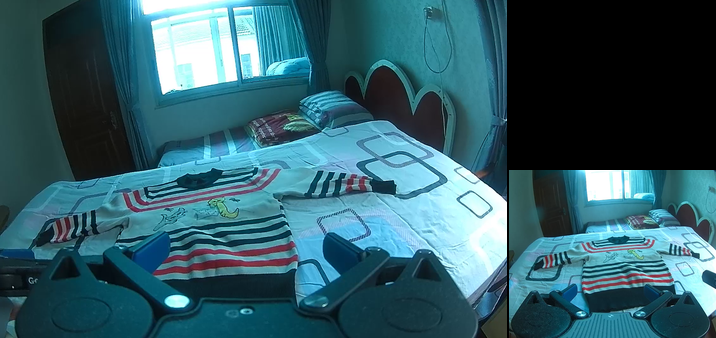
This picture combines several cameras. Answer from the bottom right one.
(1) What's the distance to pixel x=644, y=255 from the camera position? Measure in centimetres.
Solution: 56.2
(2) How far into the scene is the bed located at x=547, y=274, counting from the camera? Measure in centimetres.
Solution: 46.6
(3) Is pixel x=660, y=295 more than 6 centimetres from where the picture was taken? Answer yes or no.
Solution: Yes.
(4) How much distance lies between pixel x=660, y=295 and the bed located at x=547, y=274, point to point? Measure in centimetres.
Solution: 55.9
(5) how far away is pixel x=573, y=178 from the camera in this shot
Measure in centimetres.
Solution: 147.3
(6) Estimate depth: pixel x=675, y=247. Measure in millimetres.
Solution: 615
